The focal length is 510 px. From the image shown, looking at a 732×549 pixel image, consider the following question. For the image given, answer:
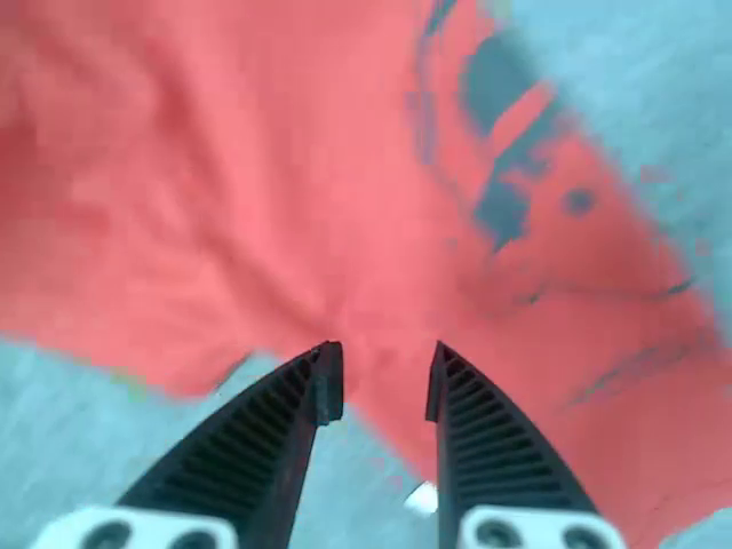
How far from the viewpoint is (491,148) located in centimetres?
18.5

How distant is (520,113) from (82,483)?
9.50 inches

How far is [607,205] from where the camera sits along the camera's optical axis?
0.194m

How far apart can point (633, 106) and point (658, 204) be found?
3.8cm

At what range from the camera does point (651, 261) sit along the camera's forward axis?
202 millimetres

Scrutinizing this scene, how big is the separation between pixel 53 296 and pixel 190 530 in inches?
6.49

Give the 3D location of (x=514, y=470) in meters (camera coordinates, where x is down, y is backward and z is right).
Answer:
(0.033, -0.088, 0.023)

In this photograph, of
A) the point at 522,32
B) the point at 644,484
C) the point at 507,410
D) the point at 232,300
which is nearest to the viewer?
the point at 507,410

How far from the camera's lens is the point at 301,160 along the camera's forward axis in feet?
0.603

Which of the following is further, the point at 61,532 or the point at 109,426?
the point at 109,426

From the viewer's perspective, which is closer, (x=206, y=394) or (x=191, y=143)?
(x=191, y=143)

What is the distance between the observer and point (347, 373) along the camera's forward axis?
215 mm

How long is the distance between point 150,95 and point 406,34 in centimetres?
8.8

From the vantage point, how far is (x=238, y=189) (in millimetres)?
187

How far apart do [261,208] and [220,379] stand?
76 mm

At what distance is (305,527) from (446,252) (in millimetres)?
146

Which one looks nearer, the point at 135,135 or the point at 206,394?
the point at 135,135

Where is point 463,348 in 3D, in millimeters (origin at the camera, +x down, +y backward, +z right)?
(30, -212, 36)

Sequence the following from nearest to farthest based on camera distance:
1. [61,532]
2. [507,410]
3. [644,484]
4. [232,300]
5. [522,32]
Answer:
[61,532] → [507,410] → [522,32] → [232,300] → [644,484]

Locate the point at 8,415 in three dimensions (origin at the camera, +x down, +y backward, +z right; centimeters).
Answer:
(5.9, -21.6, -15.5)

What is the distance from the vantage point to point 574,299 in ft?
0.678

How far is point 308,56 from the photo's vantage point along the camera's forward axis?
0.564 feet

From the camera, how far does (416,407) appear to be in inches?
8.74
